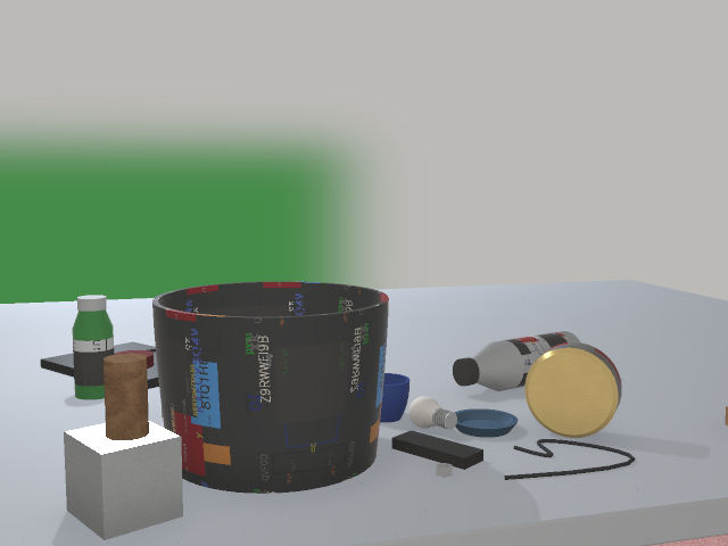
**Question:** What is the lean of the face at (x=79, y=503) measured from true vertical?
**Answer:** 0 deg

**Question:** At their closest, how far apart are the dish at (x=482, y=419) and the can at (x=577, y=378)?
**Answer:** 0.015 m

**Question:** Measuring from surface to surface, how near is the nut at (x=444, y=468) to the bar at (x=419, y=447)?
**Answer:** 0.012 m

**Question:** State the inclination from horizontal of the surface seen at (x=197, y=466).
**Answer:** 84 deg

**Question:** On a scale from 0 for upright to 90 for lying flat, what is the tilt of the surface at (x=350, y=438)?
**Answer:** 5 deg

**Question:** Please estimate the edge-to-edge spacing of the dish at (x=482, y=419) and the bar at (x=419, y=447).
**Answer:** 0.041 m

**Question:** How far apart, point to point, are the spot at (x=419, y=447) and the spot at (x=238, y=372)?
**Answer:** 0.189 m

